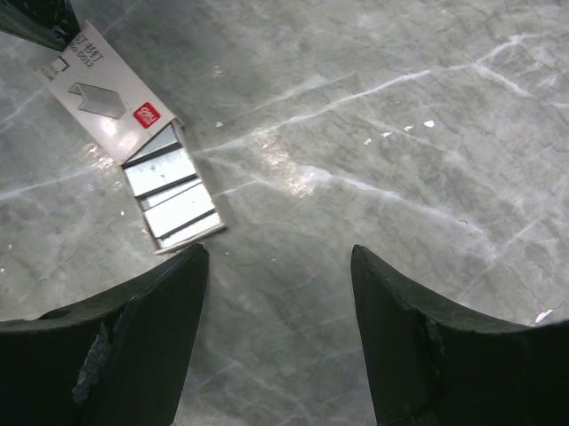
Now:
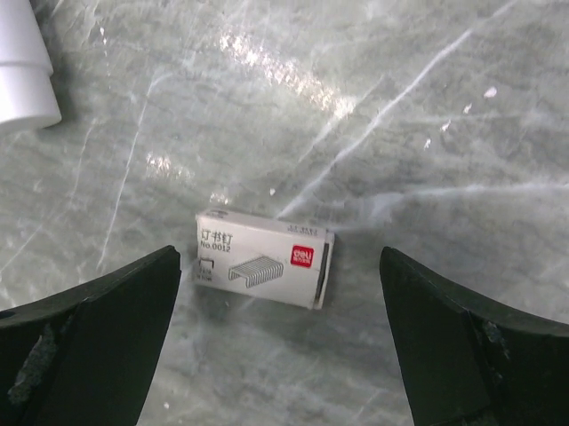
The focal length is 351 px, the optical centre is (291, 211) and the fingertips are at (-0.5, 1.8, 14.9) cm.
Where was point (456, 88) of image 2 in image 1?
[405, 108]
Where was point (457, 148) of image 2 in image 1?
[389, 156]
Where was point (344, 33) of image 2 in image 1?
[336, 26]
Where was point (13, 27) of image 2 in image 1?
out of view
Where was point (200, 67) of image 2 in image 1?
out of view
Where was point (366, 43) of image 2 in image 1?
[350, 42]
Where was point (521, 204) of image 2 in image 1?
[424, 224]
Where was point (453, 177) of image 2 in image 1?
[378, 178]
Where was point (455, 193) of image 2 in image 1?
[375, 192]
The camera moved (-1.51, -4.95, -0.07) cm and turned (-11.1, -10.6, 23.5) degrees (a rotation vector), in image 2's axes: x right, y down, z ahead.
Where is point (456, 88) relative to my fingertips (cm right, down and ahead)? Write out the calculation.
Same point in image 1: (405, 108)
Lens distortion: small
Corrected for the turn = (405, 108) rotated by (11.1, 10.6, -23.5) degrees = (419, -40)
Shift in y = -40 − 88 = -128 px
Pixels from centre = -40 − 211 = -251 px
Depth = (focal length × move down − pixels from centre × move ahead) / shift = (351 × (-4.95) − (-251) × (-0.07)) / (-128) = (-1737.45 − 17.57) / (-128) = -1755.02 / (-128) = 13.7 cm
Right of the camera = (x − centre x) × depth / focal length = (456 − 291) × 13.7 / 351 = 6.4 cm
Down from the camera = (y − centre y) × depth / focal length = (88 − 211) × 13.7 / 351 = -4.8 cm
From the fingertips = (right, down, depth) − fingertips = (6.4, -4.8, 13.7) − (-0.5, 1.8, 14.9) = (6.9, -6.6, -1.2) cm
If I closed now, would that point be between the fingertips? no
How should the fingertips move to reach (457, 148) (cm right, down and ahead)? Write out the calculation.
Same point in image 1: (389, 156)
Lens distortion: small
Corrected for the turn = (389, 156) rotated by (11.1, 10.6, -23.5) degrees = (421, 24)
Shift in y = 24 − 148 = -124 px
Pixels from centre = 24 − 211 = -187 px
Depth = (focal length × move down − pixels from centre × move ahead) / shift = (351 × (-4.95) − (-187) × (-0.07)) / (-124) = (-1737.45 − 13.09) / (-124) = -1750.54 / (-124) = 14.1 cm
Right of the camera = (x − centre x) × depth / focal length = (457 − 291) × 14.1 / 351 = 6.7 cm
Down from the camera = (y − centre y) × depth / focal length = (148 − 211) × 14.1 / 351 = -2.5 cm
From the fingertips = (right, down, depth) − fingertips = (6.7, -2.5, 14.1) − (-0.5, 1.8, 14.9) = (7.2, -4.3, -0.8) cm
If I closed now, would that point be between the fingertips? no
